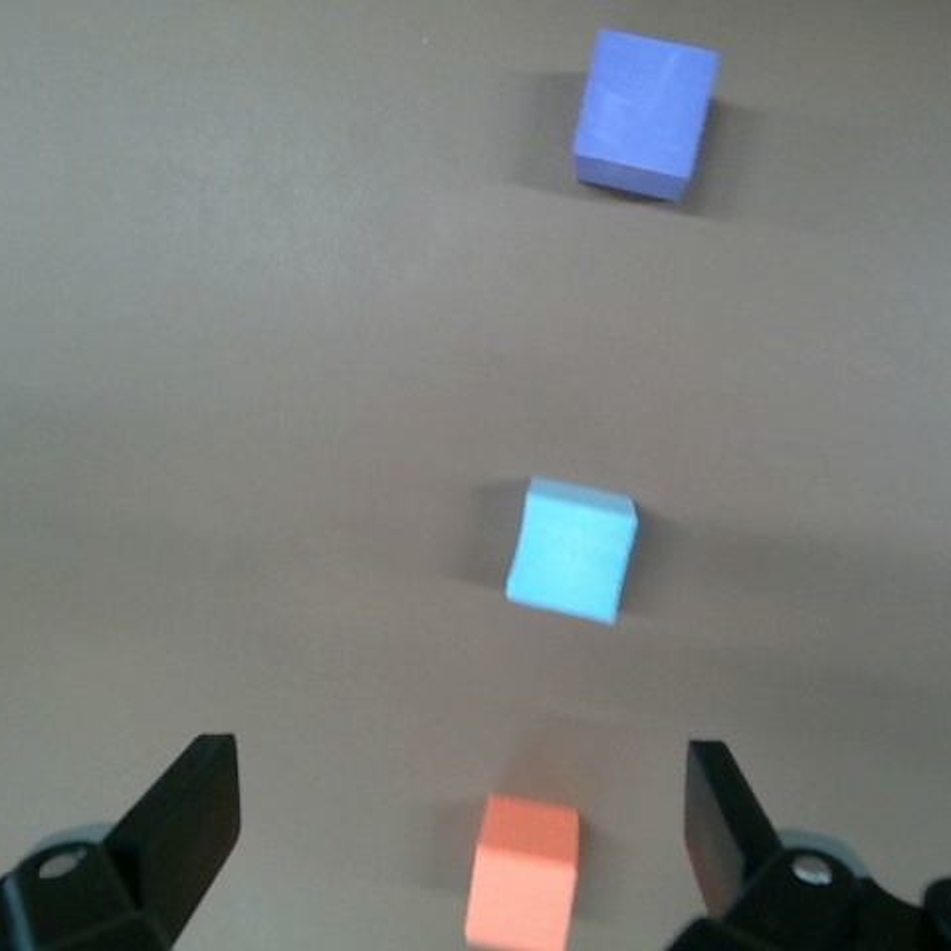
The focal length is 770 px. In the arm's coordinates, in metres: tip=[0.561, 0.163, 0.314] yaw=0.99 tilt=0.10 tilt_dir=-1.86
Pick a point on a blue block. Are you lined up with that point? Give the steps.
Blue block: pixel (571, 553)
Where the gripper would land: (540, 519)
Offset right in the picture: about 0.018 m
Offset up in the picture: about -0.020 m
Picture right, in the arm's axes = (cos(yaw), sin(yaw)) = (cos(0.99), sin(0.99)) = (0.549, 0.836)
Picture up, in the arm's axes = (-sin(yaw), cos(yaw)) = (-0.836, 0.549)
Move = offset right * picture right + offset up * picture up = 0.018 * (0.549, 0.836) + (-0.020) * (-0.836, 0.549) = (0.027, 0.004) m
Goal = tip + move = (0.561, 0.163) + (0.027, 0.004) = (0.588, 0.167) m
Distance to move = sqrt(0.027^2 + 0.004^2) = 0.027 m
Lined up (within 0.02 m)? 0.027 >= 0.02, so no
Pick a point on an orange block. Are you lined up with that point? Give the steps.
Orange block: pixel (526, 894)
Where the gripper would land: (540, 519)
Offset right in the picture: about -0.010 m
Offset up in the picture: about -0.231 m
Picture right, in the arm's axes = (cos(yaw), sin(yaw)) = (cos(0.99), sin(0.99)) = (0.549, 0.836)
Picture up, in the arm's axes = (-sin(yaw), cos(yaw)) = (-0.836, 0.549)
Move = offset right * picture right + offset up * picture up = -0.010 * (0.549, 0.836) + (-0.231) * (-0.836, 0.549) = (0.188, -0.135) m
Goal = tip + move = (0.561, 0.163) + (0.188, -0.135) = (0.749, 0.028) m
Distance to move = sqrt(0.188^2 + (-0.135)^2) = 0.231 m
Lined up (within 0.02 m)? 0.231 >= 0.02, so no
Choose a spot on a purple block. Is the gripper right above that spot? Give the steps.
Purple block: pixel (644, 113)
Where the gripper would land: (540, 519)
Offset right in the picture: about 0.054 m
Offset up in the picture: about 0.206 m
Picture right, in the arm's axes = (cos(yaw), sin(yaw)) = (cos(0.99), sin(0.99)) = (0.549, 0.836)
Picture up, in the arm's axes = (-sin(yaw), cos(yaw)) = (-0.836, 0.549)
Move = offset right * picture right + offset up * picture up = 0.054 * (0.549, 0.836) + 0.206 * (-0.836, 0.549) = (-0.143, 0.158) m
Goal = tip + move = (0.561, 0.163) + (-0.143, 0.158) = (0.418, 0.321) m
Distance to move = sqrt((-0.143)^2 + 0.158^2) = 0.213 m
Lined up (within 0.02 m)? 0.213 >= 0.02, so no
